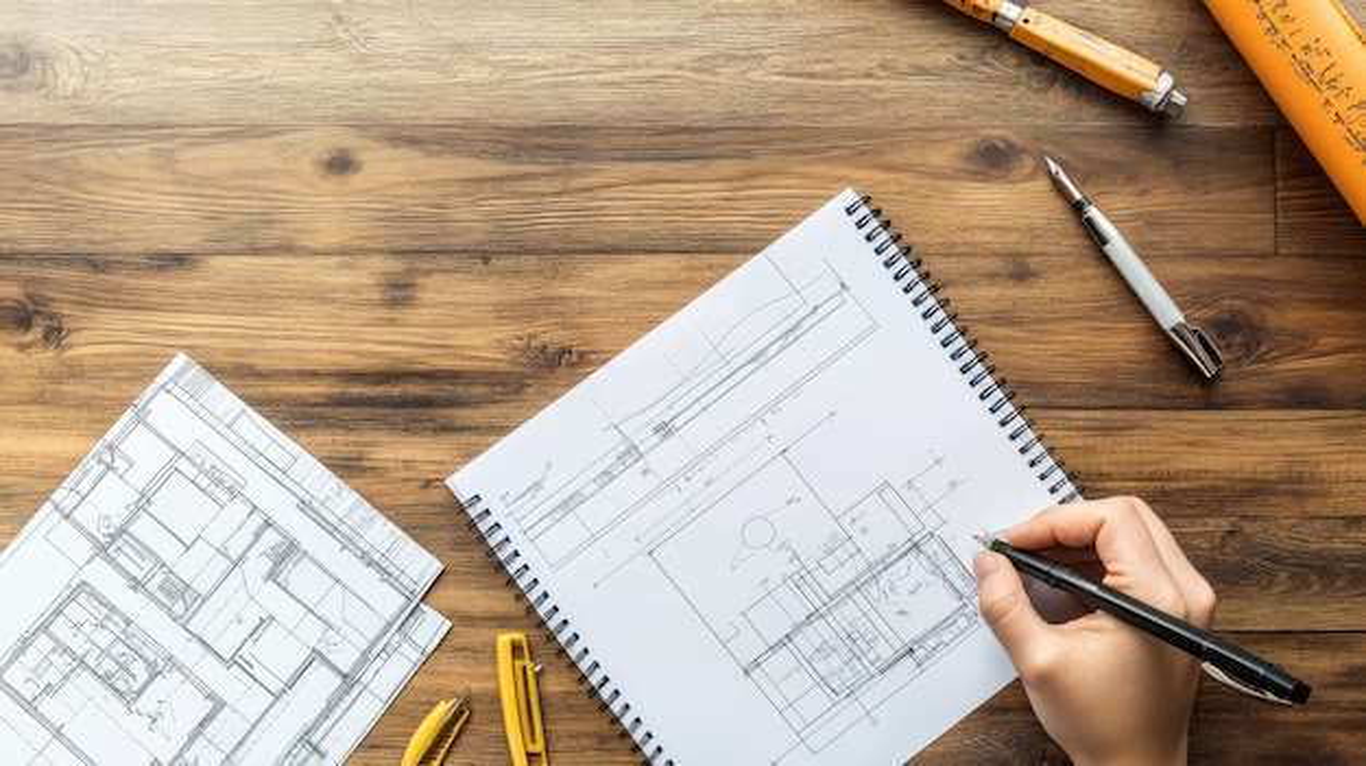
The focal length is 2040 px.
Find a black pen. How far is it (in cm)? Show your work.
Position in the image: (1157, 623)
Opposite edges: (978, 540), (1305, 697)
Size in the image = √((1305 − 978)² + (697 − 540)²) = 363 px
Actual size ≈ 13.8 cm
Depth = focal length × actual size / size in the image = 2040 × 13.8 / 363 = 77.6 cm
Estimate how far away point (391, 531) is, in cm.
86.2
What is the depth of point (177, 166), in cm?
87.0
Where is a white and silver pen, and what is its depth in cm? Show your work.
Position in the image: (1140, 278)
Opposite edges: (1044, 158), (1216, 374)
Size in the image = √((1216 − 1044)² + (374 − 158)²) = 276 px
Actual size ≈ 11.6 cm
Depth = focal length × actual size / size in the image = 2040 × 11.6 / 276 = 85.7 cm
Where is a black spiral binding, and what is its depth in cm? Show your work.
Position in the image: (961, 345)
Opposite edges: (854, 201), (1070, 500)
Size in the image = √((1070 − 854)² + (500 − 201)²) = 369 px
Actual size ≈ 15.6 cm
Depth = focal length × actual size / size in the image = 2040 × 15.6 / 369 = 86.2 cm
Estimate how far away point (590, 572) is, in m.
0.861
